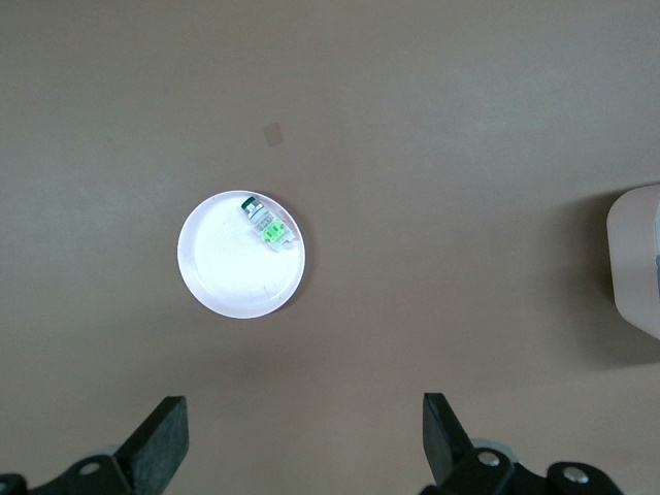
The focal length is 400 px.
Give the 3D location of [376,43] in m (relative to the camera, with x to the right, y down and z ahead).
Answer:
(0.060, -0.285, 0.543)

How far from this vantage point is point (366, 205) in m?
0.57

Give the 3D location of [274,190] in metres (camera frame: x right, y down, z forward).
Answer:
(-0.084, -0.089, 0.575)

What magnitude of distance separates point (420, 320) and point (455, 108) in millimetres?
303

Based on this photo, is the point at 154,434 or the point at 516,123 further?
the point at 516,123

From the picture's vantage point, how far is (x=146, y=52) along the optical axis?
1.840 ft

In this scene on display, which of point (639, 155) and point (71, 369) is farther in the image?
point (71, 369)

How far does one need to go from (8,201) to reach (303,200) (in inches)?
17.66

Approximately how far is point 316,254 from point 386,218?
0.11 meters

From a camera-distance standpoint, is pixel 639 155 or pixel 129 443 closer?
pixel 129 443

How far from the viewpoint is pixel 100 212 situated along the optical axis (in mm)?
593

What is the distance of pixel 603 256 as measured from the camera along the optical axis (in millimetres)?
562

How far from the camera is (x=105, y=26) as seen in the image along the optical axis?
1.836 feet

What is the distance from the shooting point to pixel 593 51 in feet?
1.74

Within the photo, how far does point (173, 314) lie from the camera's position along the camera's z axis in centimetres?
60.6

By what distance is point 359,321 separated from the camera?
0.59 m

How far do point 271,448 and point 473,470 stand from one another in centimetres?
59.7

